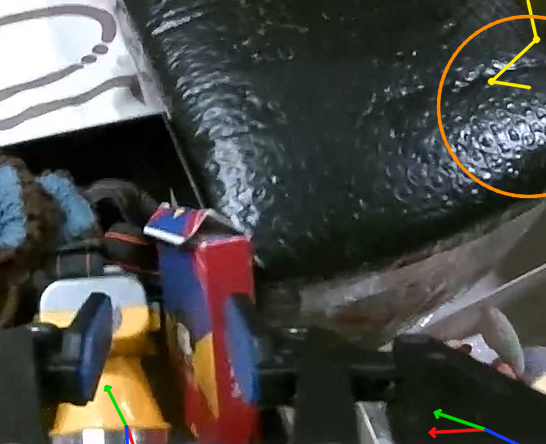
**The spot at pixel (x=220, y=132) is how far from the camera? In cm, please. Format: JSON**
{"estimate_cm": 24.9}

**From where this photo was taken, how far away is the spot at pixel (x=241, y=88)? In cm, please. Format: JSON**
{"estimate_cm": 26.0}

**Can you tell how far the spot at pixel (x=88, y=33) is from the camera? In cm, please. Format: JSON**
{"estimate_cm": 37.6}

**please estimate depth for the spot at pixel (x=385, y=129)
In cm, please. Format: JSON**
{"estimate_cm": 25.5}

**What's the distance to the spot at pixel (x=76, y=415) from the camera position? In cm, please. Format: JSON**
{"estimate_cm": 19.0}

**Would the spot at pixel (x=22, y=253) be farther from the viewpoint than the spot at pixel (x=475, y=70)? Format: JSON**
{"estimate": false}

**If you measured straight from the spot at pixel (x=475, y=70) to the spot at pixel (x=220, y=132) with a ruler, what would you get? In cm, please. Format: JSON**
{"estimate_cm": 14.9}

